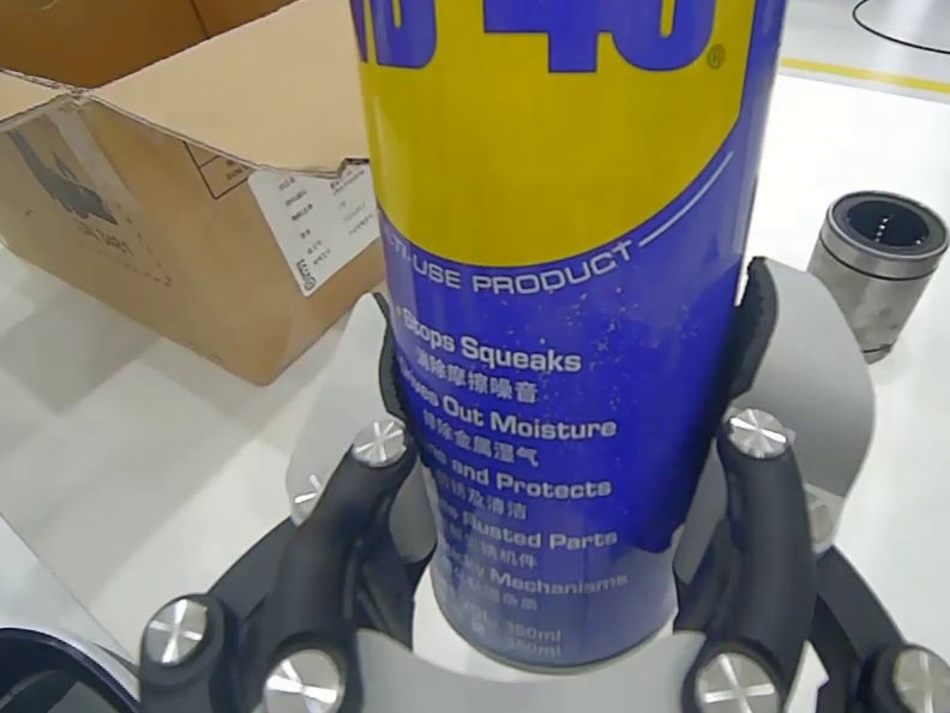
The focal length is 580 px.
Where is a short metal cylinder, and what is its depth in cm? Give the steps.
Location: (878, 250)
Edges: (816, 239), (920, 296)
Span in pixels = √((920 - 816)² + (296 - 239)²) = 119 px
Physical span ≈ 5.0 cm
Distance from the camera = focal length · physical span / span in pixels = 580 · 5.0 / 119 = 24.4 cm
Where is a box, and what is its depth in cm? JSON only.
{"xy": [142, 100], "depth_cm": 18.1}
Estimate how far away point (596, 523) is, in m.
0.10
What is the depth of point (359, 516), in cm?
7.9
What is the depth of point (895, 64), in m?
2.11
